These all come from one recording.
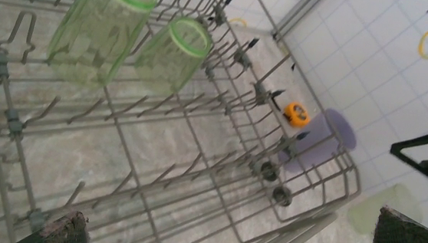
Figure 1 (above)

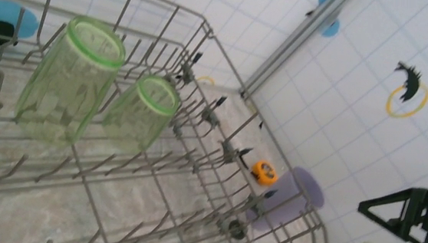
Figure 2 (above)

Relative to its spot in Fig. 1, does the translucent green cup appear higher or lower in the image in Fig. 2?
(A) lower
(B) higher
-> A
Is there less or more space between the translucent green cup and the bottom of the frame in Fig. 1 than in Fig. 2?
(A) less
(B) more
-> B
